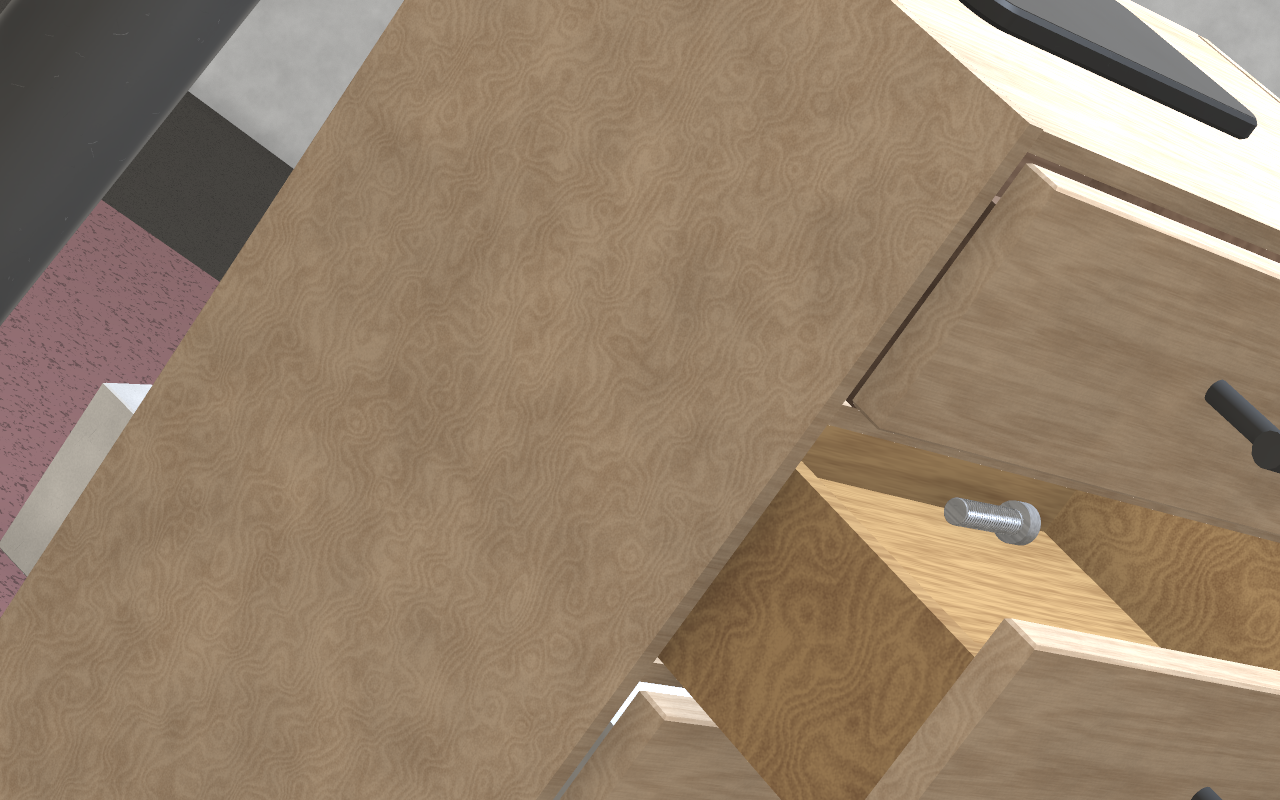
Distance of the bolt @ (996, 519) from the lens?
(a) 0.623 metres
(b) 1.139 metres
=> b
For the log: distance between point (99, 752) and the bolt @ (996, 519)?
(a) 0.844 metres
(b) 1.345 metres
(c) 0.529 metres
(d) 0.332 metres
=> d
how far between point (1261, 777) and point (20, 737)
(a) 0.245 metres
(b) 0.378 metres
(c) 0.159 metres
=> b
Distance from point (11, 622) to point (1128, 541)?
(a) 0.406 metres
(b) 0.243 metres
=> a
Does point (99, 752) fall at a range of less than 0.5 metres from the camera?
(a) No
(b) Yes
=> a
